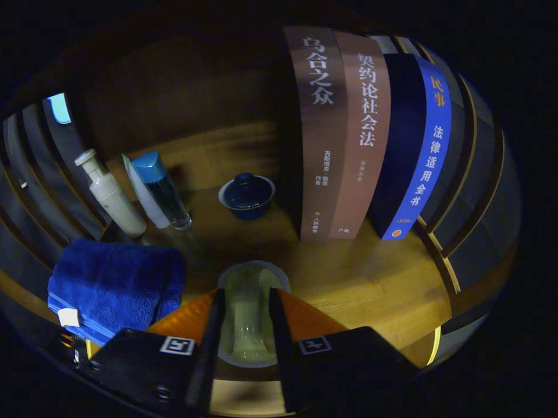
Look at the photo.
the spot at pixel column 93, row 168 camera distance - 15.7 cm
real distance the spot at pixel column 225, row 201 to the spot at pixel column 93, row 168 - 19.9 cm
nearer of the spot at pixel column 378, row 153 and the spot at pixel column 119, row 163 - The spot at pixel column 378, row 153
